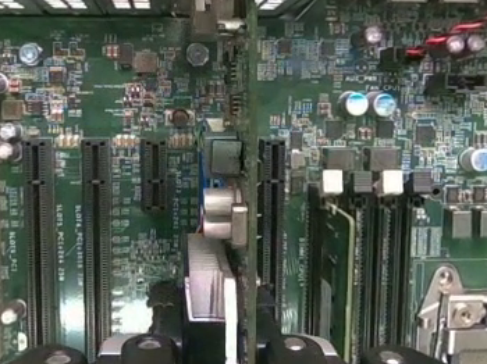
1. What is the distance between the camera and the gpu at pixel 209,282, in meters? Just the number.
0.132
2. What's the distance from my viewpoint to the green motherboard at pixel 113,95, in meters? Just the number.
0.189
3. So how far is the gpu at pixel 209,282 from the green motherboard at pixel 113,95, in meters? Just the number.
0.087
4. How far does the point at 241,22 lie from the point of view of this shot, in meters? Just the number.
0.123
5. Check whether the distance from the camera to the point at 165,78 is below 0.4 meters.
yes
